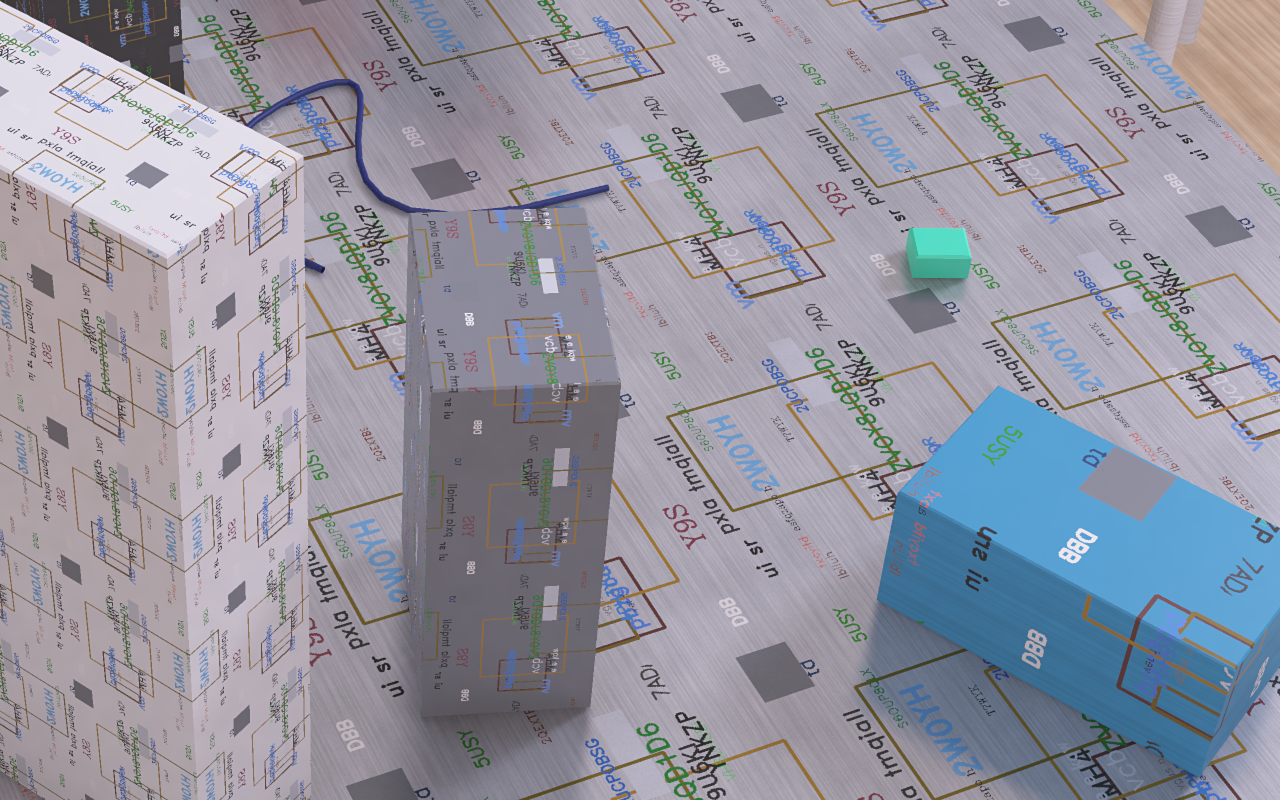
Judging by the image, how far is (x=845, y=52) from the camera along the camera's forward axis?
1306 mm

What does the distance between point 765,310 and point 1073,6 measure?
287 millimetres

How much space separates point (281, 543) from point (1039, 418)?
1.064ft

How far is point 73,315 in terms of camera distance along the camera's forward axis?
2.528 feet

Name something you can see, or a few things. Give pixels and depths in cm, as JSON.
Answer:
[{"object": "block", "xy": [938, 253], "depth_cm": 118.2}]

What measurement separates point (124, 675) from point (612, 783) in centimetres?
19.3

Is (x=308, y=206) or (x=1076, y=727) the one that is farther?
(x=308, y=206)

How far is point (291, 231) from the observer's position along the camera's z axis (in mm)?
778

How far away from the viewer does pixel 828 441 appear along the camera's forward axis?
1.111m

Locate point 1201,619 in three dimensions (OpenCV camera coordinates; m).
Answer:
(0.199, 0.078, 0.972)

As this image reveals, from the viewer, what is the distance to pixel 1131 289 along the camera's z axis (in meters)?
1.194

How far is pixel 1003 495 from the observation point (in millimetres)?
1010

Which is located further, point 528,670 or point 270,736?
point 528,670

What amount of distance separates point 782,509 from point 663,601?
0.231 feet

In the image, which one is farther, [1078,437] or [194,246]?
[1078,437]

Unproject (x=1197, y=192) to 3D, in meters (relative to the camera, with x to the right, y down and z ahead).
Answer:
(0.253, -0.094, 1.248)

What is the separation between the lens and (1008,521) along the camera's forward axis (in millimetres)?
1001

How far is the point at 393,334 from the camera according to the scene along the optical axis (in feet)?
3.733
